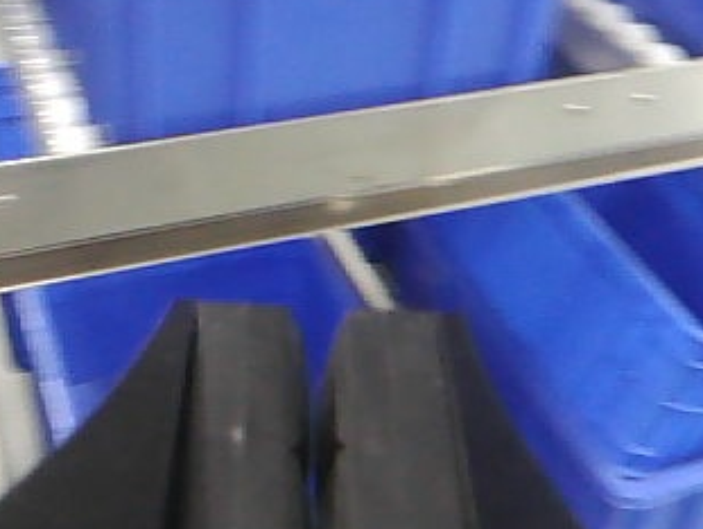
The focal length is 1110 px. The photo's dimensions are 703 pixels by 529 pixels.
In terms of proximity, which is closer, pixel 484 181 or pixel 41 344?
pixel 484 181

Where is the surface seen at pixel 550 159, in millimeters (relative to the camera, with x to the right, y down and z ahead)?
(146, -78, 828)

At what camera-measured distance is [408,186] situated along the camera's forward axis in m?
0.789

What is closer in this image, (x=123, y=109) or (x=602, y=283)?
(x=123, y=109)

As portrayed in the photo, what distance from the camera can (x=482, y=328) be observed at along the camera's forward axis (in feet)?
3.907

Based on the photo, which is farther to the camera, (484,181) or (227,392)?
(484,181)

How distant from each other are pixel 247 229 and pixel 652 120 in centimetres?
32.3

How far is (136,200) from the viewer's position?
699 millimetres

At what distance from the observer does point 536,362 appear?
3.676 ft

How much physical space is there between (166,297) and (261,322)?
1.102 metres

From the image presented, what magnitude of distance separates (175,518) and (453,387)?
0.030 metres

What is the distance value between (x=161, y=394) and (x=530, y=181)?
74.6 cm

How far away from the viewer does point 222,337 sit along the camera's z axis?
11.4 centimetres

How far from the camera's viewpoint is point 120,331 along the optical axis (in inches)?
47.44

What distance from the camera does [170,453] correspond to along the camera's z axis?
0.092 m

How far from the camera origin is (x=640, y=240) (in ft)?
4.608

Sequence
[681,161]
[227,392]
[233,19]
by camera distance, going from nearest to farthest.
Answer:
1. [227,392]
2. [233,19]
3. [681,161]

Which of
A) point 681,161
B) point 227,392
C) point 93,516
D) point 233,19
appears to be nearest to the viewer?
point 93,516

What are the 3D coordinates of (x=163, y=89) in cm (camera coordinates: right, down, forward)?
(-11.4, -10.6, 66.7)

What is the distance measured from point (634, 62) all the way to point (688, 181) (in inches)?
18.20

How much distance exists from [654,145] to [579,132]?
0.263ft

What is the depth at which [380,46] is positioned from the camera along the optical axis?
2.364 ft

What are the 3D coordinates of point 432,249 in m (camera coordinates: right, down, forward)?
(0.091, -0.017, 1.268)
